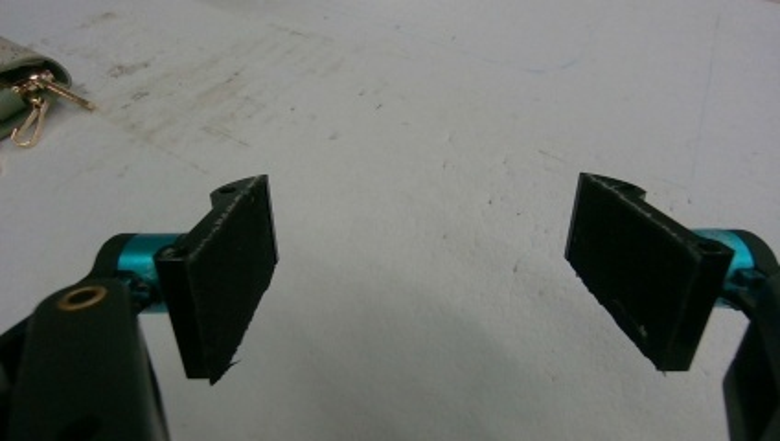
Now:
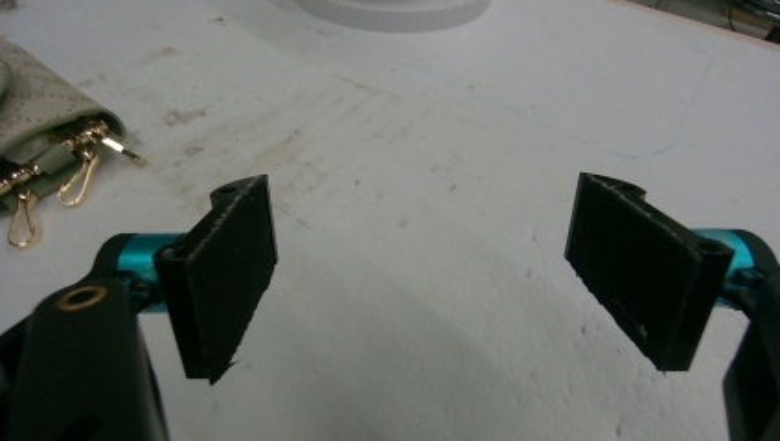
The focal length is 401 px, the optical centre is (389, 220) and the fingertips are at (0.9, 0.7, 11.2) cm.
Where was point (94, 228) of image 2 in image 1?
[50, 163]
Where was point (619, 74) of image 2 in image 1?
[533, 8]
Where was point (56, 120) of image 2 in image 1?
[1, 67]
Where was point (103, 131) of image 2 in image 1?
[50, 79]
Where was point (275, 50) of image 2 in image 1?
[212, 9]
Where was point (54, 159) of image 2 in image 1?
[4, 105]
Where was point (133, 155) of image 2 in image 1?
[82, 101]
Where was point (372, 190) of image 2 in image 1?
[306, 113]
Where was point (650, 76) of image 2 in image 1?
[561, 7]
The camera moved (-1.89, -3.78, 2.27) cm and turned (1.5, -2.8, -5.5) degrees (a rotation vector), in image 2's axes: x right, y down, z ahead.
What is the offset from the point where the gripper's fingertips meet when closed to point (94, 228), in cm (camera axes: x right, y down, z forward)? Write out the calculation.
Match in image 1: (50, 163)
Lens distortion: small
Corrected for the turn = (50, 163) rotated by (-1.5, 2.8, 5.5) degrees = (90, 146)
Parallax in y = 146 − 228 = -82 px
Pixels from centre = 146 − 220 = -74 px
Depth = (focal length × move down − pixels from centre × move ahead) / parallax = (401 × (-3.78) − (-74) × 2.27) / (-82) = (-1515.78 − (-167.98)) / (-82) = -1347.8 / (-82) = 16.4 cm
Right of the camera = (x − centre x) × depth / focal length = (94 − 389) × 16.4 / 401 = -12.1 cm
Down from the camera = (y − centre y) × depth / focal length = (228 − 220) × 16.4 / 401 = 0.3 cm
Offset = (right, down, depth) − fingertips = (-12.1, 0.3, 16.4) − (0.9, 0.7, 11.2) = (-13.0, -0.4, 5.2) cm
Is that point where the fingertips would close? no
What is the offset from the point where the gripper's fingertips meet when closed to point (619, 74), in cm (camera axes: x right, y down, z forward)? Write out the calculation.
Match in image 1: (533, 8)
Lens distortion: small
Corrected for the turn = (533, 8) rotated by (-1.5, 2.8, 5.5) degrees = (573, 33)
Parallax in x = 573 − 619 = -46 px
Pixels from centre = 573 − 389 = 184 px
Depth = (focal length × move right − pixels from centre × move ahead) / parallax = (401 × (-1.89) − 184 × 2.27) / (-46) = (-757.89 − 417.68) / (-46) = -1175.57 / (-46) = 25.6 cm
Right of the camera ≈ 14.8 cm
Down from the camera ≈ -9.4 cm
Offset = (right, down, depth) − fingertips = (14.8, -9.4, 25.6) − (0.9, 0.7, 11.2) = (13.9, -10.1, 14.4) cm
Is that point where the fingertips would close? no
